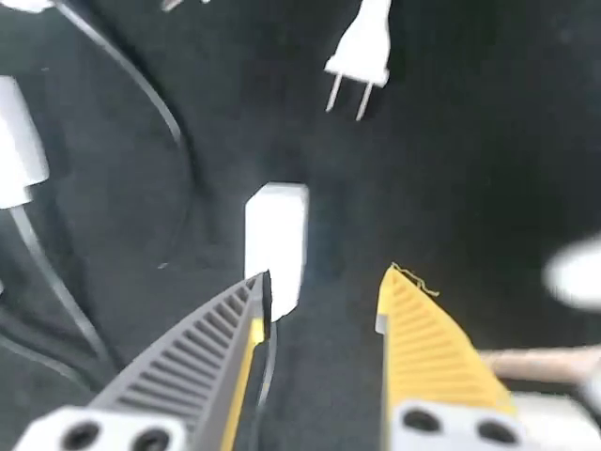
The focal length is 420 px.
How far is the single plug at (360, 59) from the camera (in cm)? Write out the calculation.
Actual size ≈ 2.4 cm
Opposite edges: (330, 58), (387, 61)
Size in pixels = √((387 - 330)² + (61 - 58)²) = 57 px
Distance from the camera = focal length · actual size / size in pixels = 420 · 2.4 / 57 = 17.7 cm
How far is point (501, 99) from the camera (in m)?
0.18
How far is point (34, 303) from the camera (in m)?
0.24
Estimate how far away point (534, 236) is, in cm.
18.9
